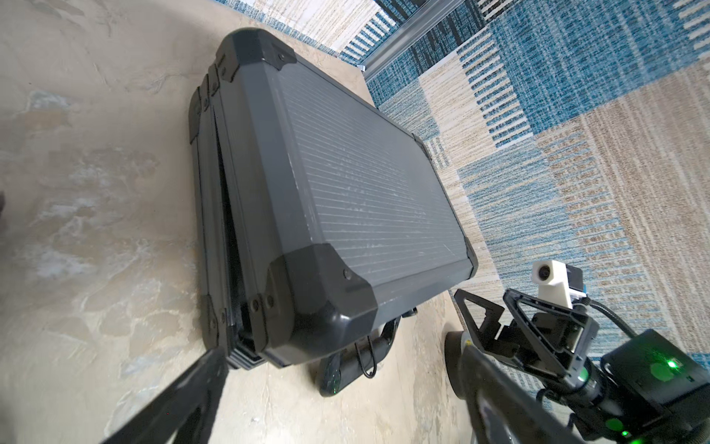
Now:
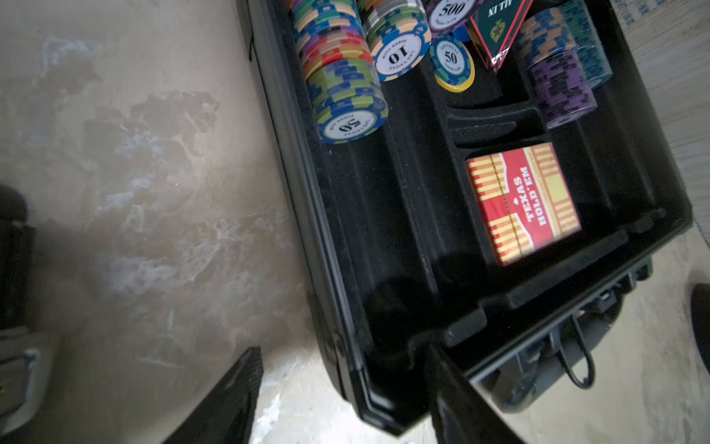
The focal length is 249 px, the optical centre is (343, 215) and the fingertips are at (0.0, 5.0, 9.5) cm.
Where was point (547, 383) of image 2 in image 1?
[350, 377]
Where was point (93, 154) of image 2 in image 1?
[50, 174]
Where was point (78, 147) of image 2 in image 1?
[39, 167]
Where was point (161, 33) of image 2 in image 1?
[127, 109]
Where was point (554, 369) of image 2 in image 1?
[354, 366]
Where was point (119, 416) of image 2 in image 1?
[17, 377]
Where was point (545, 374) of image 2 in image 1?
[347, 369]
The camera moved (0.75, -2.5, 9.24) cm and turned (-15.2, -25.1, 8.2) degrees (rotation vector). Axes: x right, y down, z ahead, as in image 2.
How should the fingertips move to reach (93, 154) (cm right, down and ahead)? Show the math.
Same point in image 1: (50, 174)
Lens distortion: small
Without the rotation = (50, 174) rotated by (15.2, 25.1, -8.2) degrees = (216, 151)
Shift in x = 216 - 93 = 123 px
Pixels from centre = 216 - 343 = -127 px
Depth = (focal length * move right - pixels from centre * move ahead) / shift = (249 * 0.75 - (-127) * 9.24) / 123 = (186.75 - (-1173.48)) / 123 = 1360.23 / 123 = 11.1 cm
Right of the camera = (x - centre x) * depth / focal length = (93 - 343) * 11.1 / 249 = -11.1 cm
Down from the camera = (y - centre y) * depth / focal length = (154 - 215) * 11.1 / 249 = -2.7 cm
From the fingertips = (right, down, depth) - fingertips = (-11.1, -2.7, 11.1) - (0.0, 5.0, 9.5) = (-11.1, -7.7, 1.6) cm
Would the fingertips close on that exact spot? no
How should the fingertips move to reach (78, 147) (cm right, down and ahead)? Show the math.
Same point in image 1: (39, 167)
Lens distortion: small
Without the rotation = (39, 167) rotated by (15.2, 25.1, -8.2) degrees = (209, 147)
Shift in x = 209 - 78 = 131 px
Pixels from centre = 209 - 343 = -134 px
Depth = (focal length * move right - pixels from centre * move ahead) / shift = (249 * 0.75 - (-134) * 9.24) / 131 = (186.75 - (-1238.16)) / 131 = 1424.91 / 131 = 10.9 cm
Right of the camera ~ -11.6 cm
Down from the camera ~ -2.8 cm
From the fingertips = (right, down, depth) - fingertips = (-11.6, -2.8, 10.9) - (0.0, 5.0, 9.5) = (-11.6, -7.8, 1.4) cm
Would the fingertips close on that exact spot? no
